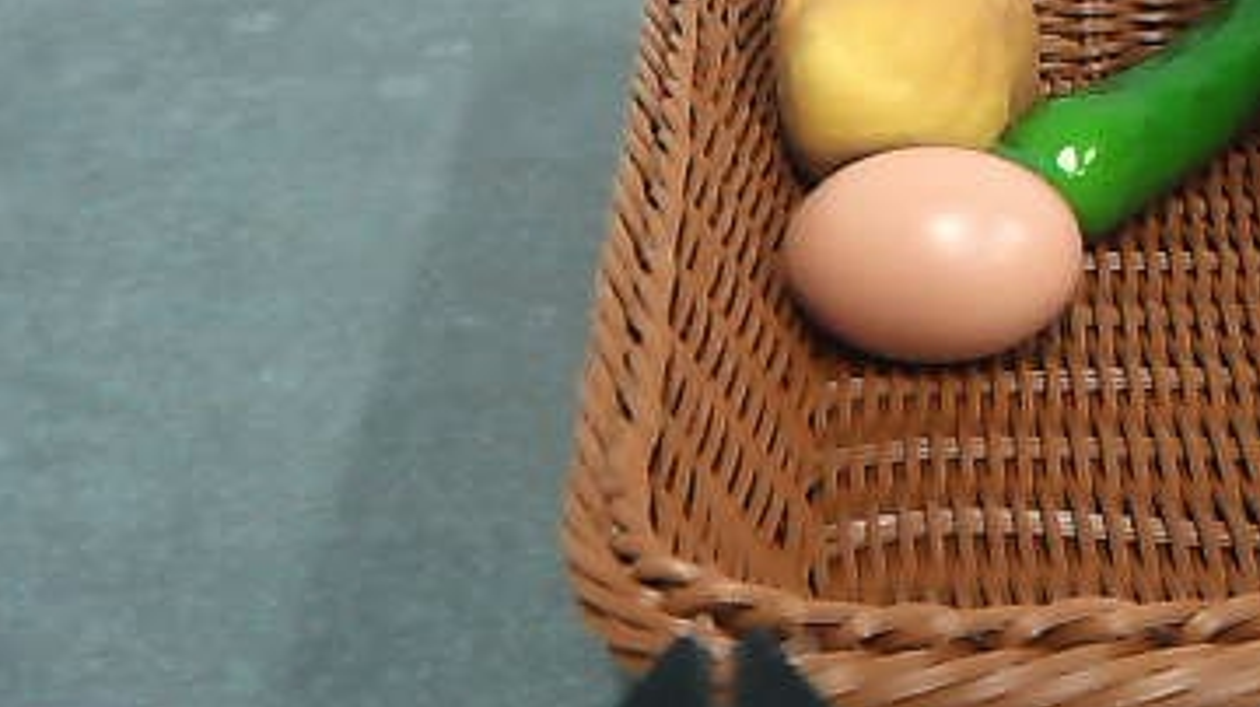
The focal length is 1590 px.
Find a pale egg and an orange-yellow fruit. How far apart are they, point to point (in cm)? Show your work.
Pale egg: at (939, 250), depth ≈ 30.5 cm
Orange-yellow fruit: at (908, 36), depth ≈ 34.6 cm
Difference across the image ≈ 4.8 cm
Depth difference = 34.6 - 30.5 = 4.1 cm
Distance = sqrt(difference across the image^2 + depth difference^2) = sqrt(4.8^2 + 4.1^2) = 6.3 cm
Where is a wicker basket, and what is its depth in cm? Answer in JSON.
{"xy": [733, 512], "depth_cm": 26.1}
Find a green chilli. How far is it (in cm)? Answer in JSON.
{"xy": [1223, 54], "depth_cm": 37.2}
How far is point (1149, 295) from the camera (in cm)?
34.5
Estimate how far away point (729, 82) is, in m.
0.357
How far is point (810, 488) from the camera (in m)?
0.299
